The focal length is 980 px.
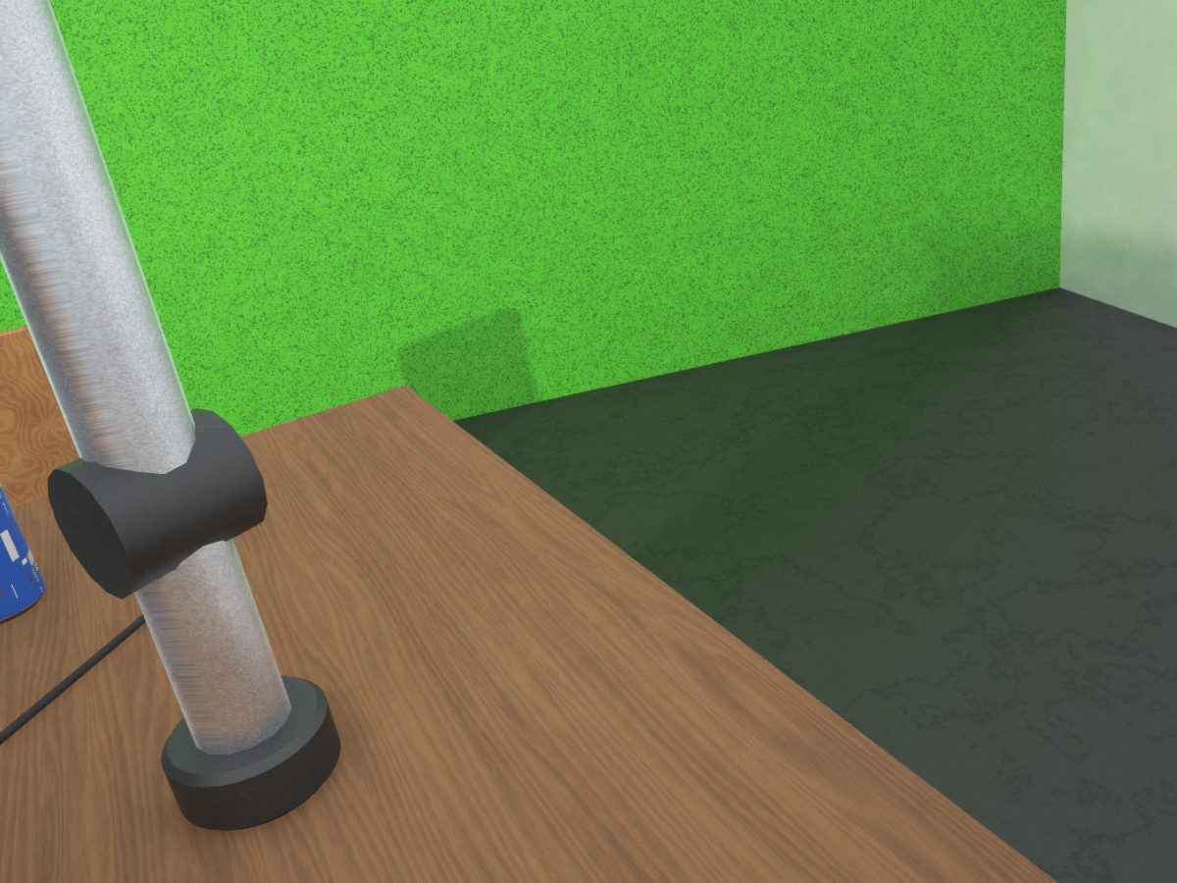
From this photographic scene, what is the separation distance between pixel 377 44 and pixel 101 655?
2509mm

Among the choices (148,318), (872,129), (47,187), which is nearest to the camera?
(47,187)

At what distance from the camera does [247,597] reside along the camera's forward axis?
1.542 ft

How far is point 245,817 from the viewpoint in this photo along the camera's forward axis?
1.544ft

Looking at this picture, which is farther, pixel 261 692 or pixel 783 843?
pixel 261 692

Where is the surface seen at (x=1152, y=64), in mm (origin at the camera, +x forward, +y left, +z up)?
(2808, -1615, 1079)

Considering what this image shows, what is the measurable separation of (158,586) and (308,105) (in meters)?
2.659

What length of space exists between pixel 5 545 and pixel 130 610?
104mm

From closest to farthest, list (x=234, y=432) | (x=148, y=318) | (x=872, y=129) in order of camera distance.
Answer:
(x=148, y=318) → (x=234, y=432) → (x=872, y=129)

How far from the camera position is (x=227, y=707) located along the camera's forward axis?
468 mm

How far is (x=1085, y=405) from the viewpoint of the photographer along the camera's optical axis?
2.562 meters

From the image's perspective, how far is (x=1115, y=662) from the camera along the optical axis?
5.398 ft

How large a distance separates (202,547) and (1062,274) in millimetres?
3563

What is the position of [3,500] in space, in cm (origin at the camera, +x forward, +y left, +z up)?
(71.3, 42.5, -4.3)

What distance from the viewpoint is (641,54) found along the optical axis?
9.614 feet

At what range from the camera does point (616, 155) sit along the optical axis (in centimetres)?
302.3

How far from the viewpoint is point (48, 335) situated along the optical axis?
1.295 ft

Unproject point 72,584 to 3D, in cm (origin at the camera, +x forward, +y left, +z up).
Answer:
(75.8, 39.9, -11.0)

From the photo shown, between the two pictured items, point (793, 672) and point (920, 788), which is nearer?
point (920, 788)

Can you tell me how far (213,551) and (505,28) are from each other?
106.06 inches

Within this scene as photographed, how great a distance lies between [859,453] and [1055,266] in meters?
1.459

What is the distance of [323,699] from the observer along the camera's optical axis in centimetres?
51.0

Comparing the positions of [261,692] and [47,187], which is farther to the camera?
[261,692]
